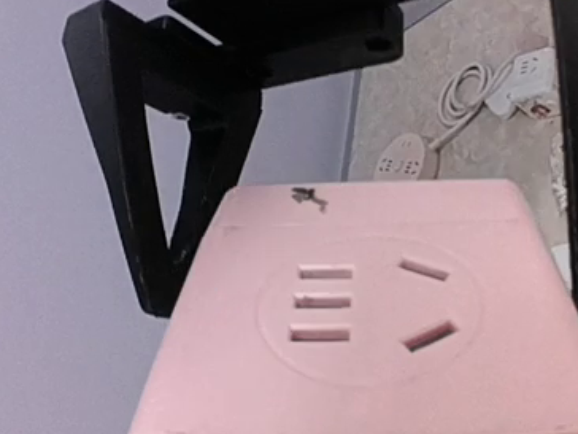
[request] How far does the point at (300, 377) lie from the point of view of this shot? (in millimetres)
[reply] Around 65 millimetres.
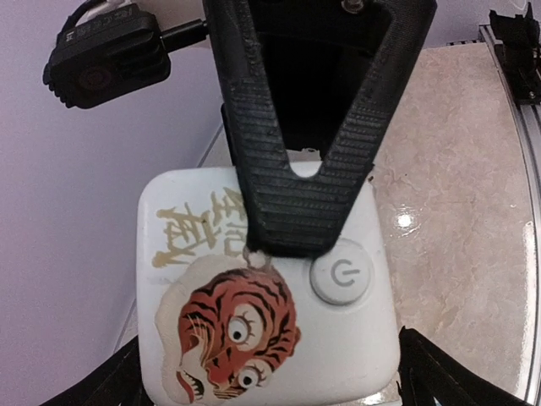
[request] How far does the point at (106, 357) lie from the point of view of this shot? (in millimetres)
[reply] Around 547 millimetres.
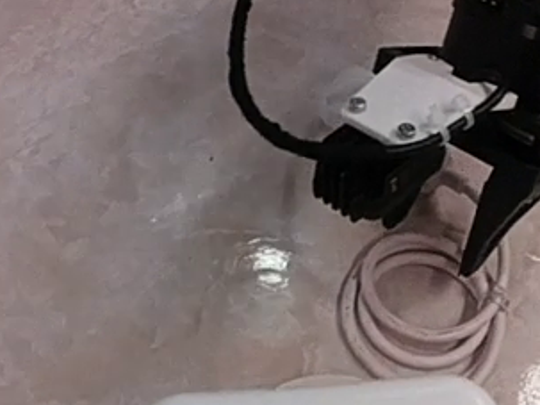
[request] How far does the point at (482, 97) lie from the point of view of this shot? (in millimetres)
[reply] Around 250 millimetres.
